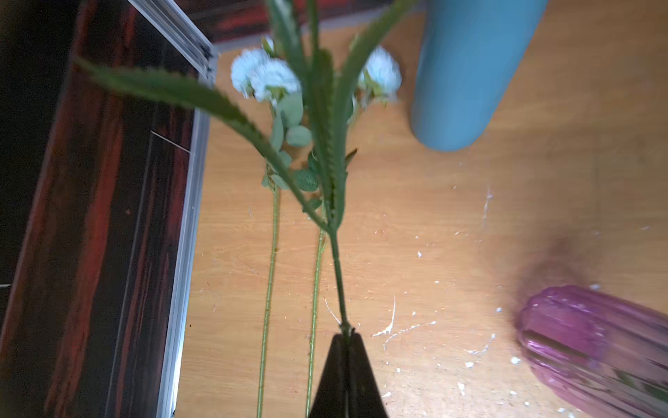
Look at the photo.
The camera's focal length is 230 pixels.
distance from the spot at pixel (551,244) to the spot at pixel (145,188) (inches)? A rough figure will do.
The distance is about 24in.
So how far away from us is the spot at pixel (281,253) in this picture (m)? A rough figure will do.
It's roughly 0.34m from the lens.
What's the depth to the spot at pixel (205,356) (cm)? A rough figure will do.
Its depth is about 35cm.
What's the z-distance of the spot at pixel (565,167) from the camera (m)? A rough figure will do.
It's 0.28m away.
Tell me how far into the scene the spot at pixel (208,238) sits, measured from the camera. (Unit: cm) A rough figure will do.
Its depth is about 38cm.
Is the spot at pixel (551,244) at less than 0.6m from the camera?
Yes
